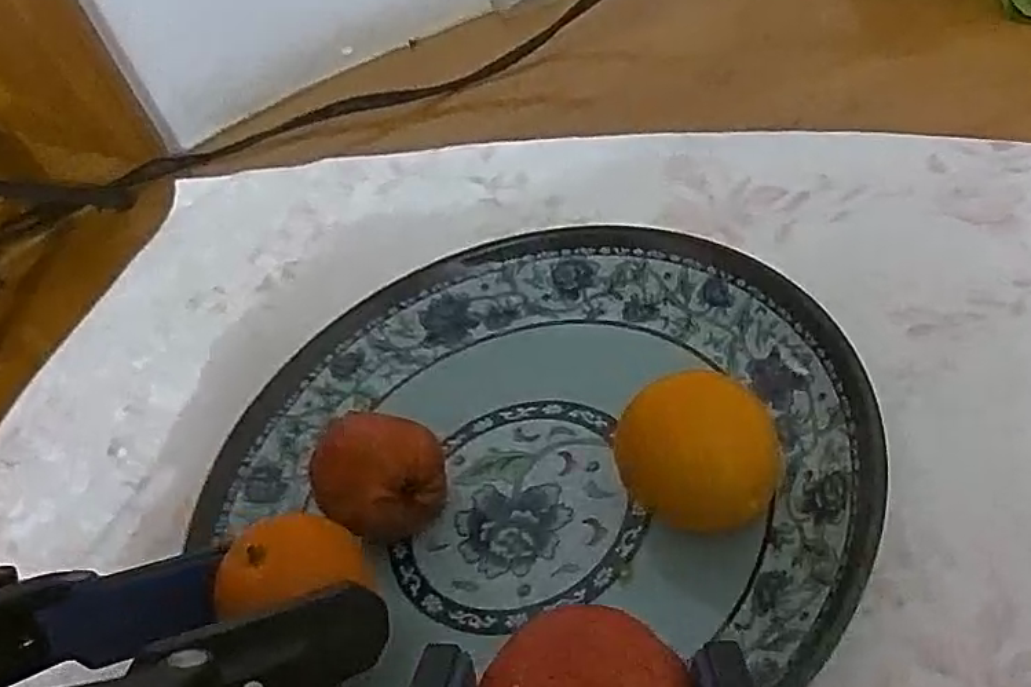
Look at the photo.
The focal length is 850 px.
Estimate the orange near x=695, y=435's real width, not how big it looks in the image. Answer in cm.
3.4 centimeters
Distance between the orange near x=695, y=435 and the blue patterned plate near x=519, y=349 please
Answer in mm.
86 millimeters
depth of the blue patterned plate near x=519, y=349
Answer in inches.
9.5 inches
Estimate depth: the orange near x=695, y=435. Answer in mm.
170 millimeters
